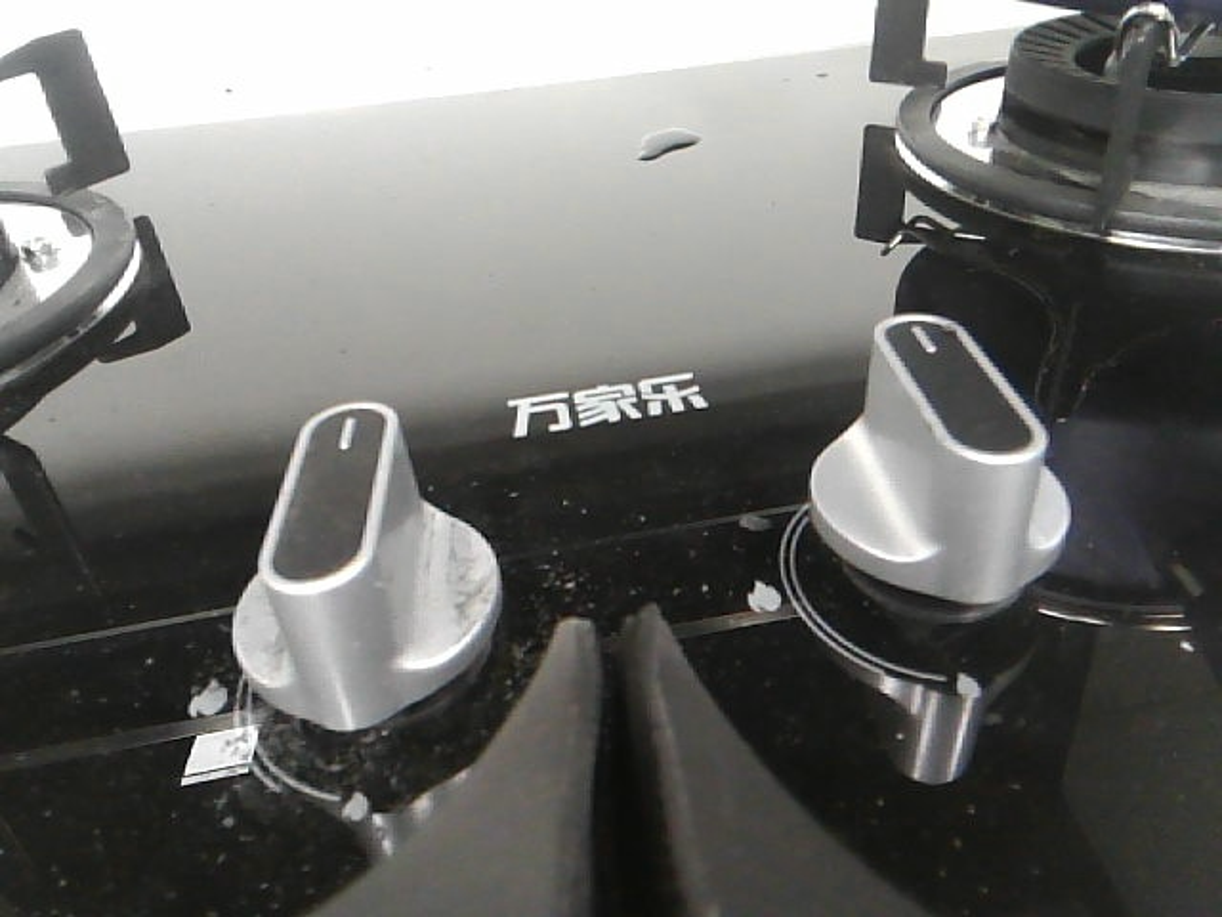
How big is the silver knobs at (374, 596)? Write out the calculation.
True span: about 4.1 cm
Edges: (326, 730), (416, 480)
Apparent span = sqrt((416 - 326)^2 + (730 - 480)^2) = 266 px
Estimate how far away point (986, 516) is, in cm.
14.3
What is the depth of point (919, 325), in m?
0.171
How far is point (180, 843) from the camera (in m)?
0.146
